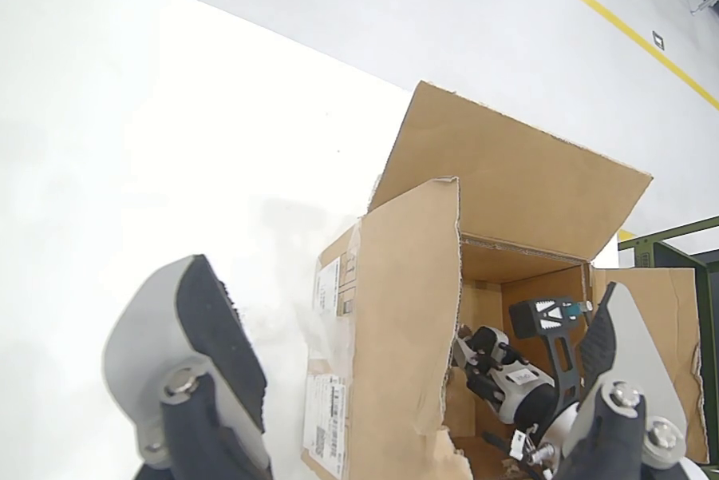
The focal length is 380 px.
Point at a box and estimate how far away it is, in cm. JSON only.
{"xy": [486, 212], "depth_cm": 37.5}
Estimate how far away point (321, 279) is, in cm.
45.1
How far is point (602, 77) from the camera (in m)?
2.050
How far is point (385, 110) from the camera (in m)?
0.567
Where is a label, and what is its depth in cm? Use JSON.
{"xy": [326, 391], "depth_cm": 36.7}
